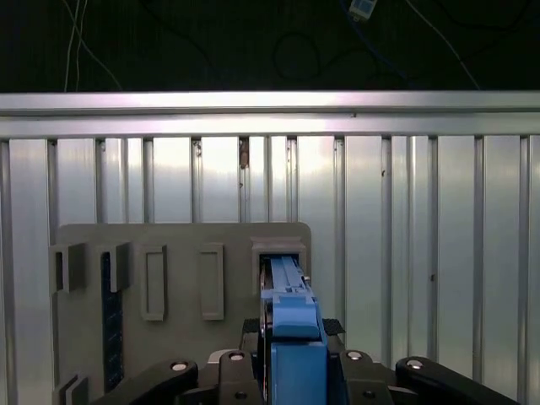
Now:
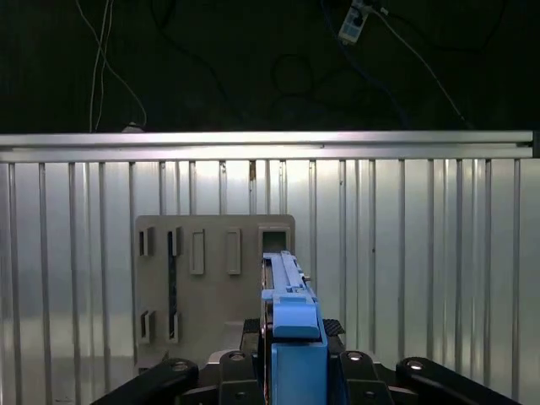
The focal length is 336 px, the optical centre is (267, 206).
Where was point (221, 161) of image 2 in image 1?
[194, 138]
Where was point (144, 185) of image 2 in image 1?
[72, 176]
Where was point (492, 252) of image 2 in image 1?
out of view
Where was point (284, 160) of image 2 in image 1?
[295, 137]
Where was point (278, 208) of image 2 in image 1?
[285, 214]
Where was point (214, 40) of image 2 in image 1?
[206, 16]
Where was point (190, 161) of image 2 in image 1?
[145, 138]
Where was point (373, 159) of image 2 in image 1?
[434, 136]
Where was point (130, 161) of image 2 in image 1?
[49, 138]
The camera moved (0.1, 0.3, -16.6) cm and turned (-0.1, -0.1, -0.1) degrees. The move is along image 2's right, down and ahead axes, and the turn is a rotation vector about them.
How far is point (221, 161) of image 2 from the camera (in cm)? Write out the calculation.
Same point in image 1: (194, 138)
Lens distortion: small
Corrected for the turn = (194, 138) rotated by (0.1, 0.1, 0.1) degrees = (195, 137)
Shift in x = 195 - 221 = -26 px
Pixels from centre = 195 - 267 = -72 px
Depth = (focal length · move right - pixels from centre · move ahead) / shift = (336 · 0.1 - (-72) · (-16.6)) / (-26) = (33.6 - 1195.2) / (-26) = -1161.6 / (-26) = 44.7 cm
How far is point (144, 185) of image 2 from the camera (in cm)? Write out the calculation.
Same point in image 1: (72, 176)
Lens distortion: small
Corrected for the turn = (72, 176) rotated by (0.1, 0.1, 0.1) degrees = (73, 175)
Shift in x = 73 - 144 = -71 px
Pixels from centre = 73 - 267 = -194 px
Depth = (focal length · move right - pixels from centre · move ahead) / shift = (336 · 0.1 - (-194) · (-16.6)) / (-71) = (33.6 - 3220.4) / (-71) = -3186.8 / (-71) = 44.9 cm
